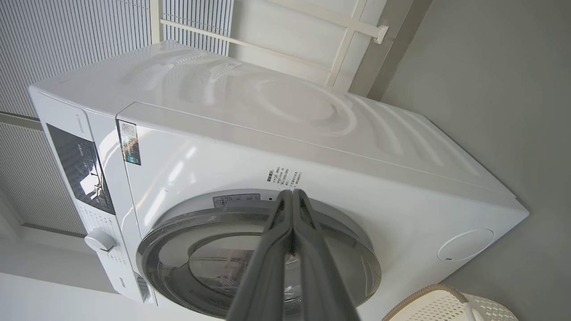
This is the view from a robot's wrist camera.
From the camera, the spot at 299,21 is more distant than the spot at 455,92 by 39.8 cm.
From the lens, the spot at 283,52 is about 109.7 cm away.
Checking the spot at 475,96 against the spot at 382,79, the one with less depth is the spot at 475,96.
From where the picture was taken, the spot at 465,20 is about 62.6 cm away.
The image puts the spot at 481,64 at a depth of 55.7 cm.
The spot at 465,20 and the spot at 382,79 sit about 38.9 cm from each other.
